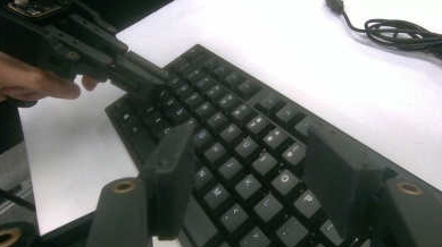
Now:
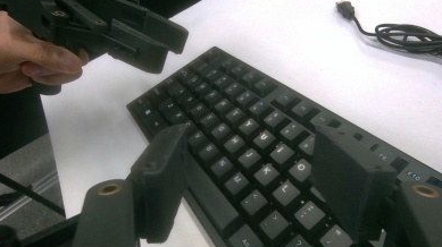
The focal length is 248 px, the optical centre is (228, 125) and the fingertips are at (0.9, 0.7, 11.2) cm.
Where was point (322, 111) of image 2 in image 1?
[307, 116]
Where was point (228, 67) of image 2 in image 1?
[211, 67]
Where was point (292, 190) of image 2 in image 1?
[274, 205]
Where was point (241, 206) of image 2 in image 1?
[221, 222]
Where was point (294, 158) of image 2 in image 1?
[278, 167]
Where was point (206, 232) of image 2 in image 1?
out of view
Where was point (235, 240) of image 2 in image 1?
out of view
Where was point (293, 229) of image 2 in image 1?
out of view
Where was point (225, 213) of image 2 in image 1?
[204, 230]
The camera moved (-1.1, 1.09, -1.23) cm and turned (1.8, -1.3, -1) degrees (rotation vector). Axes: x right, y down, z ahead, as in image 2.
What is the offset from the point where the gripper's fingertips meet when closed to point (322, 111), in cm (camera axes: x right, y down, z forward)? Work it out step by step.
Same point in image 1: (307, 116)
Lens distortion: small
Corrected for the turn = (307, 116) rotated by (-1.8, 1.3, 1) degrees = (313, 125)
Parallax in y = 125 - 111 = 14 px
Pixels from centre = 125 - 125 = 0 px
Depth = (focal length · move down - pixels from centre · move ahead) / parallax = (248 · 1.09 - 0 · (-1.23)) / 14 = (270.32 - 0) / 14 = 270.32 / 14 = 19.3 cm
Right of the camera = (x - centre x) · depth / focal length = (322 - 228) · 19.3 / 248 = 7.3 cm
Down from the camera = (y - centre y) · depth / focal length = (111 - 125) · 19.3 / 248 = -1.1 cm
From the fingertips = (right, down, depth) - fingertips = (7.3, -1.1, 19.3) - (0.9, 0.7, 11.2) = (6.4, -1.8, 8.1) cm
Is that point where the fingertips would close? no
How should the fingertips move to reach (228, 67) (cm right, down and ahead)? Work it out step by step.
Same point in image 1: (211, 67)
Lens distortion: small, but the shift is too small to rely on once the turn is undone
Estimated depth ≈ 26.1 cm
Right of the camera = (x - centre x) · depth / focal length = (228 - 228) · 26.1 / 248 = 0.0 cm
Down from the camera = (y - centre y) · depth / focal length = (67 - 125) · 26.1 / 248 = -6.1 cm
From the fingertips = (right, down, depth) - fingertips = (0.0, -6.1, 26.1) - (0.9, 0.7, 11.2) = (-0.9, -6.8, 14.9) cm
Is that point where the fingertips would close? no
